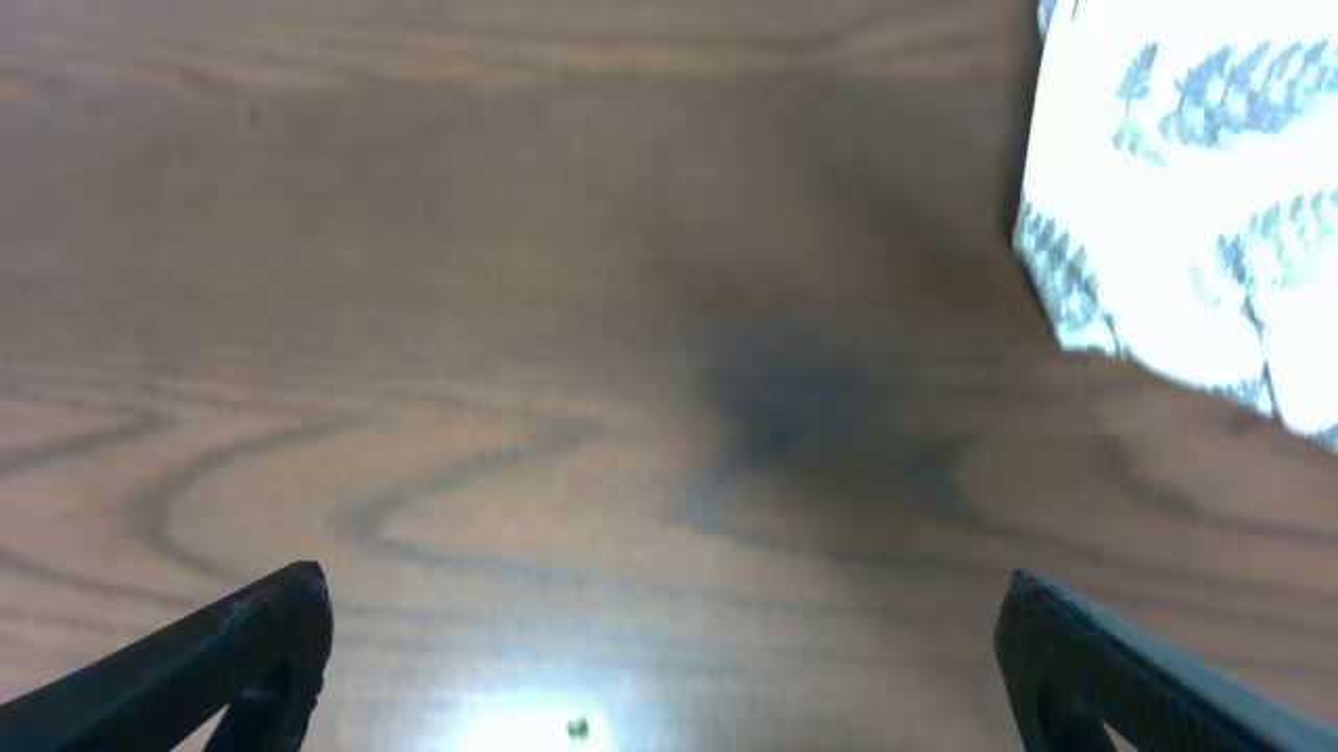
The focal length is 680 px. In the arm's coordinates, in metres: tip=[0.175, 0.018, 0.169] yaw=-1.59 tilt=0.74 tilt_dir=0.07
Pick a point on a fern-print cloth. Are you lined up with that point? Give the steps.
Fern-print cloth: at (1178, 237)
Where the gripper would land if it went straight down: (699, 602)
Error right in the picture ≈ 0.180 m
Error up in the picture ≈ 0.130 m
Picture right, in the arm's axes = (cos(yaw), sin(yaw)) = (cos(-1.59), sin(-1.59)) = (-0.019, -1.000)
Picture up, in the arm's axes = (-sin(yaw), cos(yaw)) = (1.000, -0.019)
Move = error right × picture right + error up × picture up = 0.180 × (-0.019, -1.000) + 0.130 × (1.000, -0.019) = (0.127, -0.182) m
Target = tip + move = (0.175, 0.018) + (0.127, -0.182) = (0.302, -0.164) m
Length of the move = √(0.127² + (-0.182)²) = 0.222 m
Lined up (within 0.02 m)? 0.222 ≥ 0.02, so no
